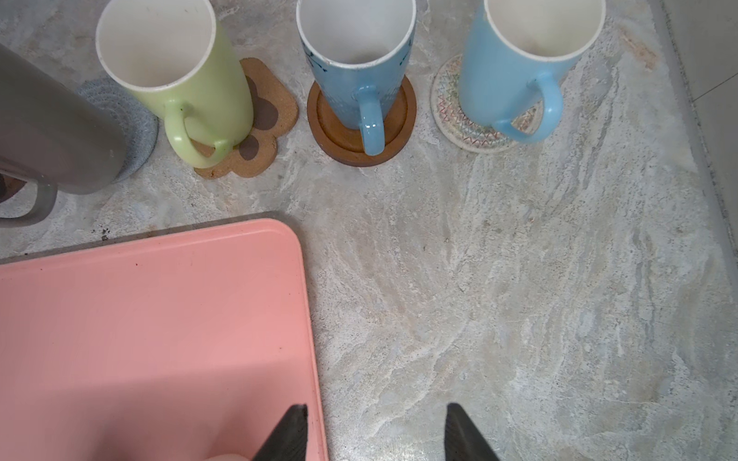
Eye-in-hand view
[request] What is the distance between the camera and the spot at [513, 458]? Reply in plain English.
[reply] It's 26.1 centimetres away.
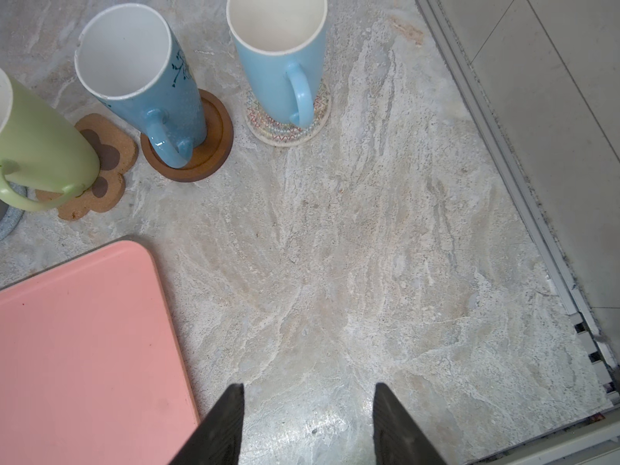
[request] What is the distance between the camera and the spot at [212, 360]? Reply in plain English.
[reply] It's 26.8 centimetres away.
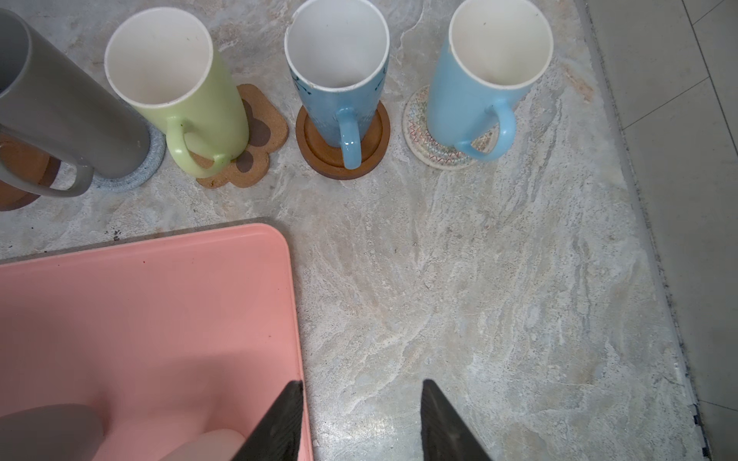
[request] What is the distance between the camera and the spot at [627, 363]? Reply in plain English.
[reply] It's 27.2 centimetres away.
